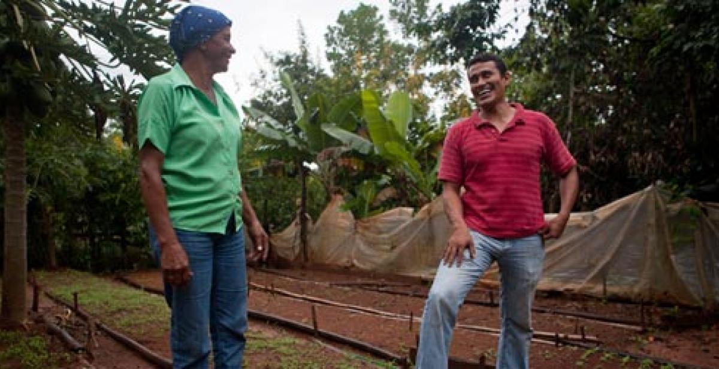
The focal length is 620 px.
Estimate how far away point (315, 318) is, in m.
5.734
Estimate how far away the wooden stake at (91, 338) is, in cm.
426.2
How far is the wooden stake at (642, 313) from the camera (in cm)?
605.9
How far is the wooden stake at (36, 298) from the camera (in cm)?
626.6
